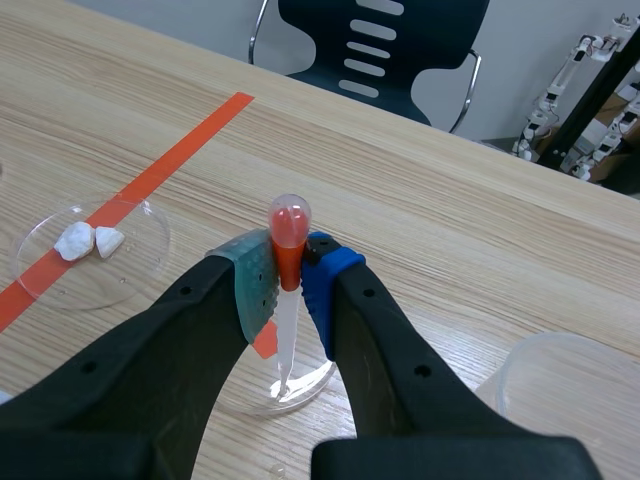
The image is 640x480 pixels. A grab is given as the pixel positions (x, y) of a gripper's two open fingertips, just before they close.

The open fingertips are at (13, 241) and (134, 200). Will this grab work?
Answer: No

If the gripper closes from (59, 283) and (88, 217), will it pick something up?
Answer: Yes

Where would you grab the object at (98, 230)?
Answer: [[22, 243], [155, 255]]

